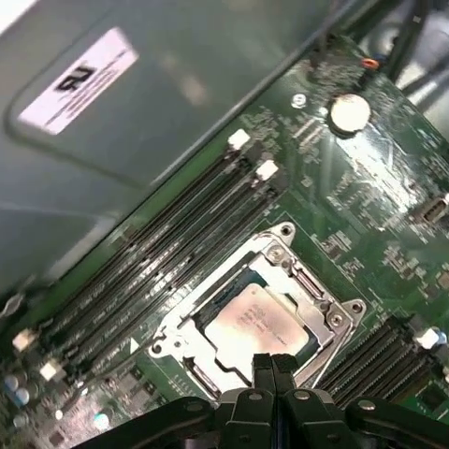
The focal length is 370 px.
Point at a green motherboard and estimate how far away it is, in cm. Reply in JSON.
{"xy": [423, 259], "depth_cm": 19.8}
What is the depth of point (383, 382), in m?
0.19
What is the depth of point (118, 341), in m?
0.20
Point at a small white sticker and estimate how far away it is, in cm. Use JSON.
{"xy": [90, 75], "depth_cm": 8.9}
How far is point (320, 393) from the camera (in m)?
0.12
